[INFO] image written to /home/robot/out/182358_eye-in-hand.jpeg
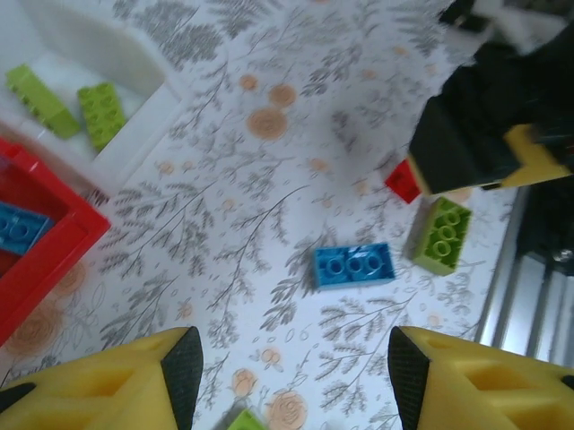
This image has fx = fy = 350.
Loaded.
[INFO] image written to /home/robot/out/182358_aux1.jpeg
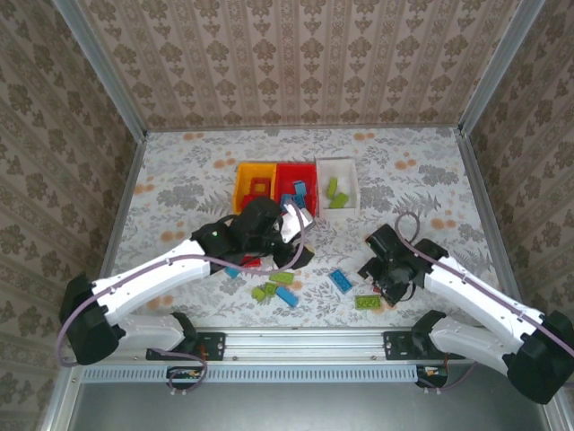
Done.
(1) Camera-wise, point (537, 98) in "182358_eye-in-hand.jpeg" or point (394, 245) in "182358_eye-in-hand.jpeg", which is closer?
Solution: Point (537, 98) in "182358_eye-in-hand.jpeg"
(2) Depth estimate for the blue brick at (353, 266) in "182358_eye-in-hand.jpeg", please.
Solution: 29cm
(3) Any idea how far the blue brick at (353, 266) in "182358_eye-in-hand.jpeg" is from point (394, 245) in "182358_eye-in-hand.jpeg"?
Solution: 5cm
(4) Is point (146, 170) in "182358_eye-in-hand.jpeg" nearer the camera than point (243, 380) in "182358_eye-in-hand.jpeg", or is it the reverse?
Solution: Point (243, 380) in "182358_eye-in-hand.jpeg"
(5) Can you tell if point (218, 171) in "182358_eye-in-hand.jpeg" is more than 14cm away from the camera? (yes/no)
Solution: Yes
